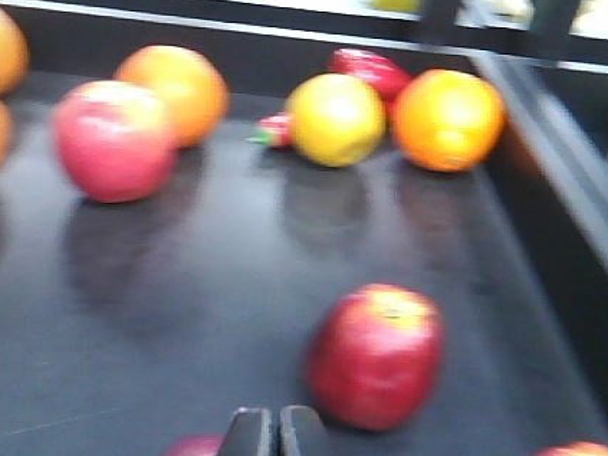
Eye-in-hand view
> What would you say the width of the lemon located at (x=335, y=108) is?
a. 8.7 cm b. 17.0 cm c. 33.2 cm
a
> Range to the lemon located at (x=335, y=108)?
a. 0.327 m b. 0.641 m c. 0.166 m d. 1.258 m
b
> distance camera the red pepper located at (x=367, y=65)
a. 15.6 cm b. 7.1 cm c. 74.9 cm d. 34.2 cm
c
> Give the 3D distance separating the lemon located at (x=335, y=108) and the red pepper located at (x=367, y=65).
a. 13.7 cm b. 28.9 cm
a
